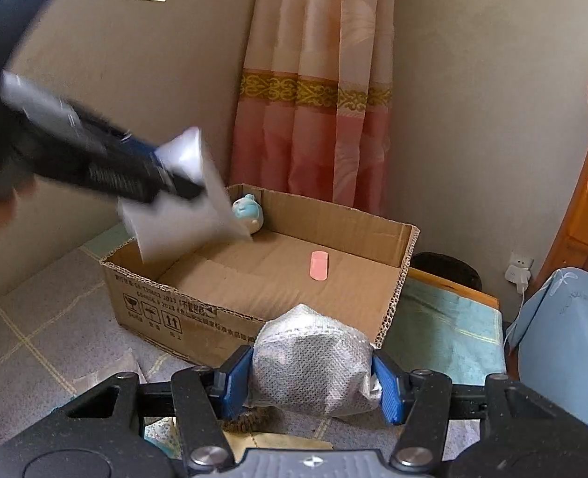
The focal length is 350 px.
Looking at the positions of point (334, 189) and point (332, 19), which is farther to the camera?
point (334, 189)

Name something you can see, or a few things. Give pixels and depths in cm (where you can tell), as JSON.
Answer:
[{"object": "pink strip", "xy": [318, 265], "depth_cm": 42.6}, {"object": "small blue toy", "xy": [247, 213]}, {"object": "cardboard box", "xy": [386, 314]}]

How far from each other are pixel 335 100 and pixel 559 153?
29.27 inches

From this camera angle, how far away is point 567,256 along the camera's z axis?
77.4 cm

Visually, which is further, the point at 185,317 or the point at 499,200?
the point at 499,200

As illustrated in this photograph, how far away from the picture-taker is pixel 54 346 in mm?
283

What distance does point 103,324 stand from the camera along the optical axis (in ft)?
1.050

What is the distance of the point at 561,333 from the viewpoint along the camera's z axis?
63.9cm

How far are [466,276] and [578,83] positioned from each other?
0.762 meters

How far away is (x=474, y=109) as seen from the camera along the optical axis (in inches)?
35.83

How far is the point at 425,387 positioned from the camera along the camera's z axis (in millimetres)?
81

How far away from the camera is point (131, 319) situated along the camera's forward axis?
305 mm

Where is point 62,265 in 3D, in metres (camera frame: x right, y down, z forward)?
(-0.319, 0.027, 0.401)

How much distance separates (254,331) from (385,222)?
25.3 cm

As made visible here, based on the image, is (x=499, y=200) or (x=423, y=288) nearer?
(x=423, y=288)

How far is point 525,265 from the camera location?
3.335ft

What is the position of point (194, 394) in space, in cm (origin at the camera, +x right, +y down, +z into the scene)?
(-2.6, 3.9, 7.9)

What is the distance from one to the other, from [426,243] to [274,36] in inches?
32.75
